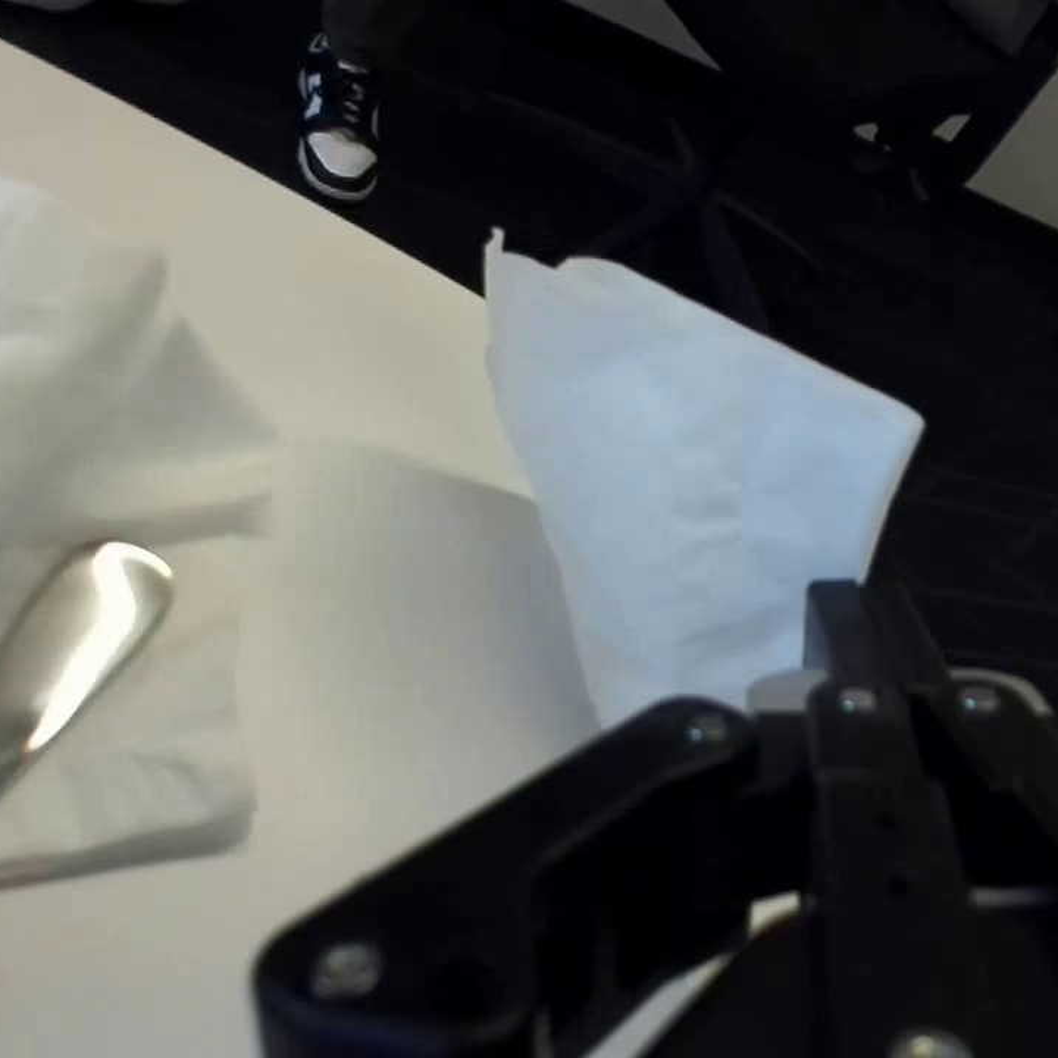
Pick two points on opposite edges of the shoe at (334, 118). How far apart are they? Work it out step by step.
Physical size: about 9.8 cm
Edge pixels: (303, 118), (376, 118)
Apparent size = 376 - 303 = 73 px
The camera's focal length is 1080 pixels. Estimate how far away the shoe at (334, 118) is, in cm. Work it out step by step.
Depth = focal length * physical size / apparent size = 1080 * 9.8 / 73 = 145.0 cm
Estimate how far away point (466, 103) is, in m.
1.82
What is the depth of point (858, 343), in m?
2.18
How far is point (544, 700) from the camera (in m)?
0.23
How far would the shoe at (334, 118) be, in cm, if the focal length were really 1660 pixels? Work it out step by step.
Depth = focal length * physical size / apparent size = 1660 * 9.8 / 73 = 222.8 cm
